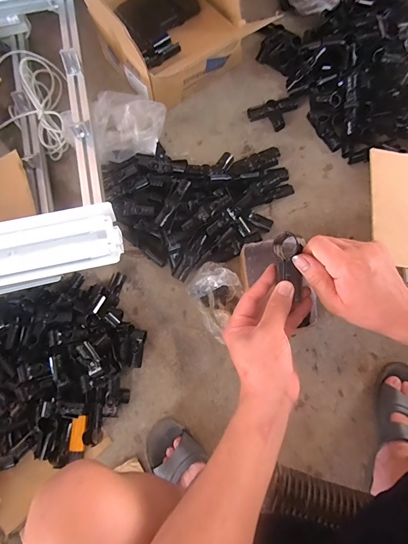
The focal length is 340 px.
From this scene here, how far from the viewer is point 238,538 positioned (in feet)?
0.968

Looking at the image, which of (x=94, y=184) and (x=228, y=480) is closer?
(x=228, y=480)

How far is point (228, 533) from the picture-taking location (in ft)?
0.948

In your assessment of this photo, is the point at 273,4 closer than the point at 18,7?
No

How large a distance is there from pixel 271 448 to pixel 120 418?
483mm

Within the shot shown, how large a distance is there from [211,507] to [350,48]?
3.375 feet

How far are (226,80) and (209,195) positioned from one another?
0.449m

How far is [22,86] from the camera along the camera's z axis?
0.921m

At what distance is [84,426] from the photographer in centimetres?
70.2

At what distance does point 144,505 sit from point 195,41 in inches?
41.30

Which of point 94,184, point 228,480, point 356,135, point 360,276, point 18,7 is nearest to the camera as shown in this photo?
point 228,480

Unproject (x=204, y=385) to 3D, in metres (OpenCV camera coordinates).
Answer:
(0.002, 0.249, 0.742)

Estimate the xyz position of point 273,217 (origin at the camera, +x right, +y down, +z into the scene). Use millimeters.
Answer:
(175, -136, 842)

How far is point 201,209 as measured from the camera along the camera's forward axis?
2.550 ft

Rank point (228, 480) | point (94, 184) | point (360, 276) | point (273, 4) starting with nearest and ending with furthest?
point (228, 480), point (360, 276), point (94, 184), point (273, 4)

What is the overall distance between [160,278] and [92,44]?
74.4 cm

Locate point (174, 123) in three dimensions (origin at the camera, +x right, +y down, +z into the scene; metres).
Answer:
(-0.082, -0.420, 0.956)

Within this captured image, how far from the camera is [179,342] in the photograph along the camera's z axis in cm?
76.1

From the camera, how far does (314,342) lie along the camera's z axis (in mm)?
758

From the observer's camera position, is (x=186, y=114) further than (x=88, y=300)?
Yes

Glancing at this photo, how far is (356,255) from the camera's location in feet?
1.145

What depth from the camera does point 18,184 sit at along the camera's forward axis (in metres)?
0.831

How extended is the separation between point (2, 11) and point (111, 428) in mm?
1160
